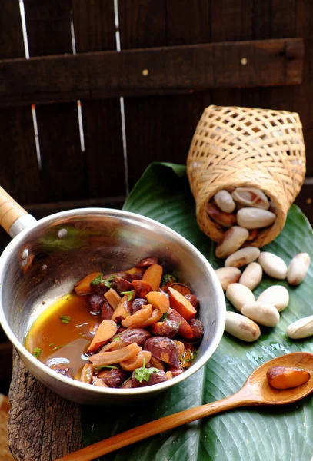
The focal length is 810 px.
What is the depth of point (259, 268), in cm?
73.6
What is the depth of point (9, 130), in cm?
82.4
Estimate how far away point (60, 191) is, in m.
0.878
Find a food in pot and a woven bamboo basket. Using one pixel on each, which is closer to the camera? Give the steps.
Food in pot: pixel (121, 329), depth: about 62.5 cm
Woven bamboo basket: pixel (247, 160), depth: about 73.3 cm
Depths: 62.5 < 73.3
Closer: food in pot
